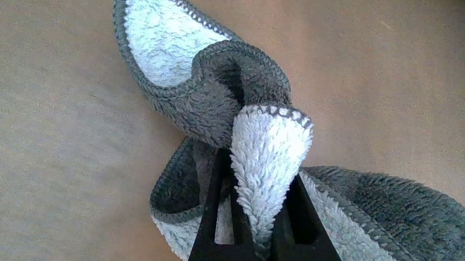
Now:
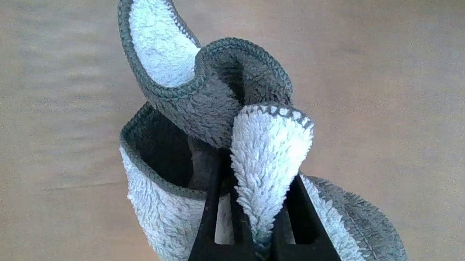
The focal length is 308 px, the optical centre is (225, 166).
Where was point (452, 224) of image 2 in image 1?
out of view
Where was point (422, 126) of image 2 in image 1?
out of view
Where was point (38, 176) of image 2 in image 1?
out of view
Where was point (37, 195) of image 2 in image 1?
out of view
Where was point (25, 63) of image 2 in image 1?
out of view
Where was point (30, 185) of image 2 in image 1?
out of view
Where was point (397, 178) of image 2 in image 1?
out of view
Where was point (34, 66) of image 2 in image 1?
out of view
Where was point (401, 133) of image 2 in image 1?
out of view
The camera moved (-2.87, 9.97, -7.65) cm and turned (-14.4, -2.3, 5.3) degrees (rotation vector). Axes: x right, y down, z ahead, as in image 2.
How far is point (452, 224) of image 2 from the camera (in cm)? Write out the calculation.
Same point in image 1: out of view, so can't triangulate
Depth by eye ≈ 30.6 cm
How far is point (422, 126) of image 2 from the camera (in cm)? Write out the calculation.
Same point in image 1: out of view, so can't triangulate
Depth by eye ≈ 28.2 cm
